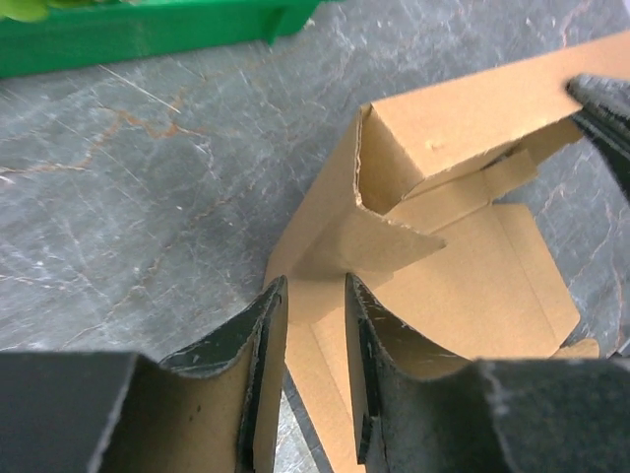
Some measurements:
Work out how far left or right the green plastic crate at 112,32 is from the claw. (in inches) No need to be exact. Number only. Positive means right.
-4

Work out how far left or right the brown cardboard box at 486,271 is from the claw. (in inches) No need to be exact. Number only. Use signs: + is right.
5

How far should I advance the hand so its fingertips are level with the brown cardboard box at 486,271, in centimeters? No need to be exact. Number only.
9

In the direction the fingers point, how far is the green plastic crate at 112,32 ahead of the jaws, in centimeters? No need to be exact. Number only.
11

